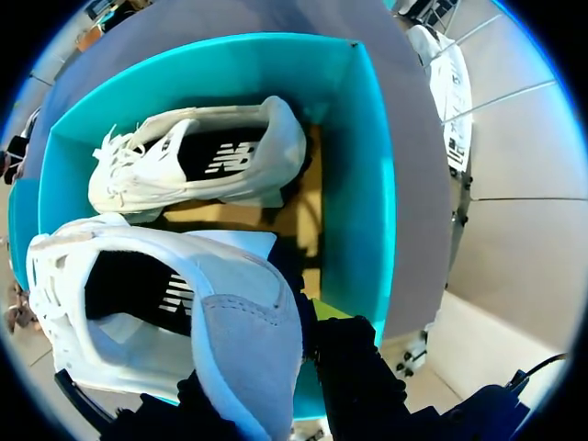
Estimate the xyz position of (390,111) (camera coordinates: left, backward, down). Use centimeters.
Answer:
(-15.0, -23.4, -17.5)

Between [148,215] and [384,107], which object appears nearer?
[384,107]

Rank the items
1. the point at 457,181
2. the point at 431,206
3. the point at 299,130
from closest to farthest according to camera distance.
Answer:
the point at 299,130 → the point at 431,206 → the point at 457,181

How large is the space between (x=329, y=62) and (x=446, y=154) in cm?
28.2

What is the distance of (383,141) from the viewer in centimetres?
9.2

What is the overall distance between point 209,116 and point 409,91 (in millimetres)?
327

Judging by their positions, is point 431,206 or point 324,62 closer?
point 324,62

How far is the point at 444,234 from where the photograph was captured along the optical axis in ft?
0.834

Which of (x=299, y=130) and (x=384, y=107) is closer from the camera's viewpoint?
(x=384, y=107)

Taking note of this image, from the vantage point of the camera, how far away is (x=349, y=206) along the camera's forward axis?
0.146 meters

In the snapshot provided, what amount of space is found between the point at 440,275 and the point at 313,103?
33.0 centimetres

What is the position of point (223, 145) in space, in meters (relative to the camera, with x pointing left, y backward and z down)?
(0.069, -0.175, -0.080)

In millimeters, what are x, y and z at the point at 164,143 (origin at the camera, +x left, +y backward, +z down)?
(98, -116, -62)

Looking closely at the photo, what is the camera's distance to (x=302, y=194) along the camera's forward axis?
0.227m

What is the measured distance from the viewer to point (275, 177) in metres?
0.136

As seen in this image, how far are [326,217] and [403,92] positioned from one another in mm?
267

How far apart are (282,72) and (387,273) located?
0.548 feet

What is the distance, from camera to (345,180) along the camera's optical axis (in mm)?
152

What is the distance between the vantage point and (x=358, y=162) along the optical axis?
0.124m

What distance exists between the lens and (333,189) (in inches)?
7.46

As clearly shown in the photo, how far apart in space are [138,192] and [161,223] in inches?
4.23

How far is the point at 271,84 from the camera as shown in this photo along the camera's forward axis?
0.468 feet

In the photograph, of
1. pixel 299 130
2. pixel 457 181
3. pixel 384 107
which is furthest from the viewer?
pixel 457 181
